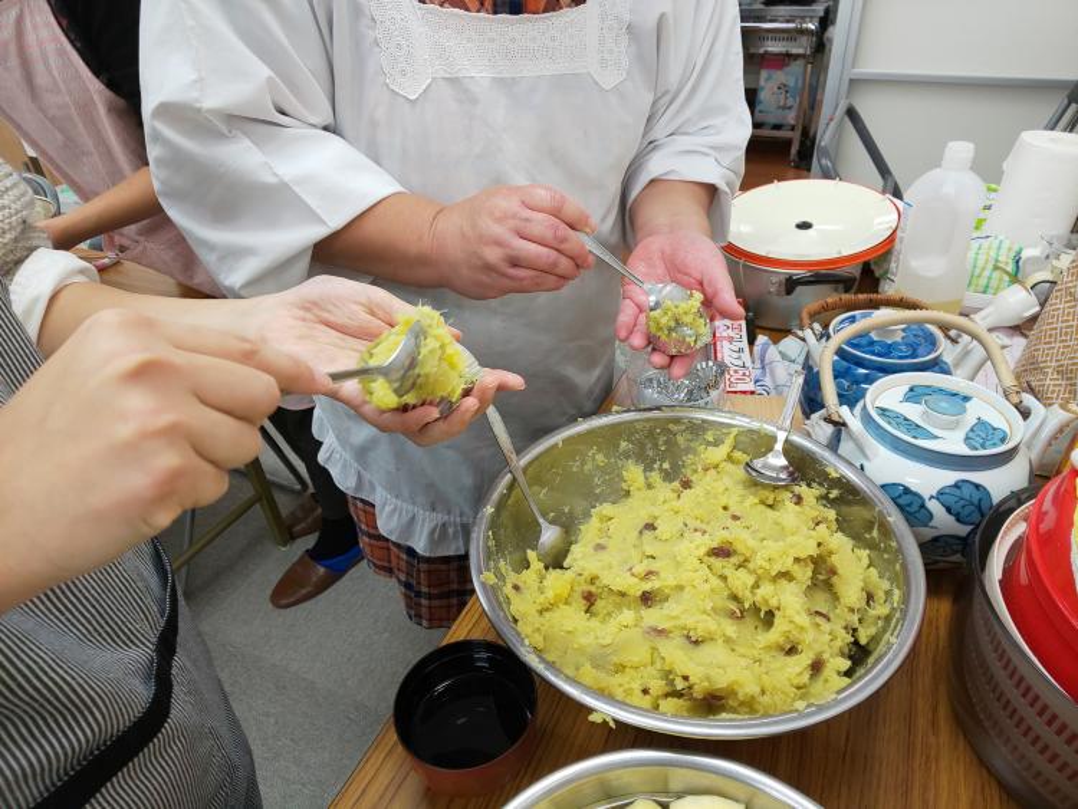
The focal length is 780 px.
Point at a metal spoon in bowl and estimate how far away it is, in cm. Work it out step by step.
Pixel: (546, 529)
Opposite edges: (489, 407), (561, 565)
Size in pixels = sqrt((561 - 489)**2 + (565 - 407)**2) = 174 px
Real size ~ 15.4 cm
Depth = focal length * real size / size in pixels = 780 * 15.4 / 174 = 69.0 cm
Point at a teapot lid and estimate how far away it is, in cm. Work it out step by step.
Pixel: (942, 420)
Opposite edges: (864, 403), (1021, 438)
Size in pixels = sqrt((1021 - 864)**2 + (438 - 403)**2) = 161 px
Real size ~ 12.9 cm
Depth = focal length * real size / size in pixels = 780 * 12.9 / 161 = 62.5 cm
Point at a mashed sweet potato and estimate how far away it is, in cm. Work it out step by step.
Pixel: (705, 594)
Opposite edges: (509, 599), (888, 591)
Size in pixels = sqrt((888 - 509)**2 + (599 - 591)**2) = 379 px
Real size ~ 29.7 cm
Depth = focal length * real size / size in pixels = 780 * 29.7 / 379 = 61.1 cm
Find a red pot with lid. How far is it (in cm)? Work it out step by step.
Pixel: (804, 243)
Opposite edges: (733, 280), (891, 200)
Size in pixels = sqrt((891 - 733)**2 + (280 - 200)**2) = 177 px
Real size ~ 23.0 cm
Depth = focal length * real size / size in pixels = 780 * 23.0 / 177 = 101.4 cm
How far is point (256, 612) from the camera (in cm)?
141.8
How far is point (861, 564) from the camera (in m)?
0.627
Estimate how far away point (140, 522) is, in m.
0.347
